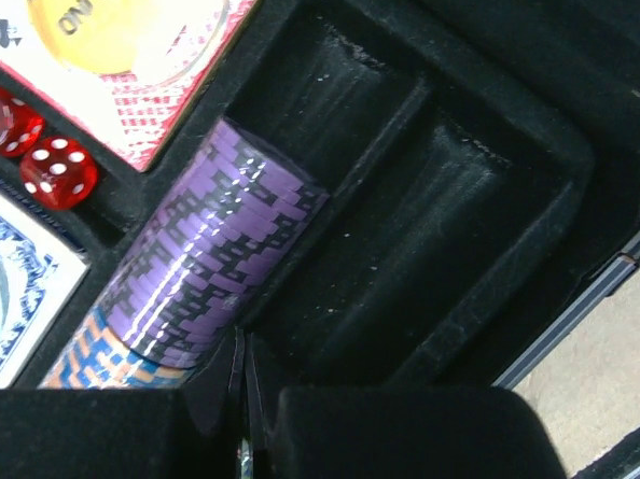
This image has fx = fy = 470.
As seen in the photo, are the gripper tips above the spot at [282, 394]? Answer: yes
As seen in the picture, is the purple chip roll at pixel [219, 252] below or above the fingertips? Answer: above
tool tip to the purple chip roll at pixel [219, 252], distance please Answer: 35 millimeters
